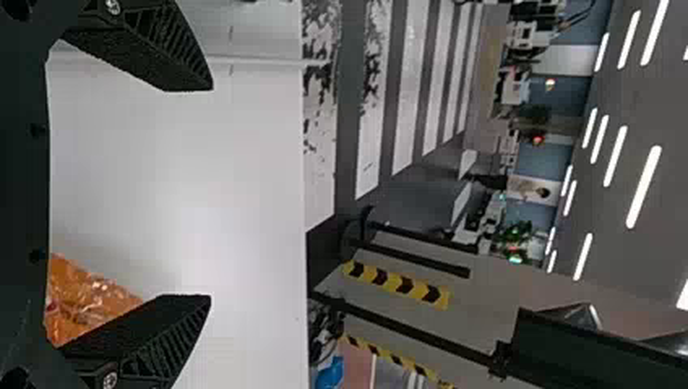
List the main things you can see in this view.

In view are black gripper fingers, a white tabletop, some crinkled orange material, black-and-yellow striped markings, ceiling lights and a person in the background.

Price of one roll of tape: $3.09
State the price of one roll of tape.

$3.09

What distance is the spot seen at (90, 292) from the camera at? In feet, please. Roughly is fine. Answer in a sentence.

From the viewpoint of this photo, the spot seen at (90, 292) is 1 foot away.

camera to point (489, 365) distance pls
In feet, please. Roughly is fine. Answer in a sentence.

In camera coordinates, point (489, 365) has a depth of 5 feet.

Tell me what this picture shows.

A sideways view from a gripper shows its two black fingers over a white surface with crinkled orange material at the edge, and a large indoor room with a striped floor beyond.

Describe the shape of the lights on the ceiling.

The ceiling lights are long, thin, straight strips.

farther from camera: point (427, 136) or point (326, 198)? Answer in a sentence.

Given point (427, 136) and point (326, 198), the farther one from the lens is point (427, 136).

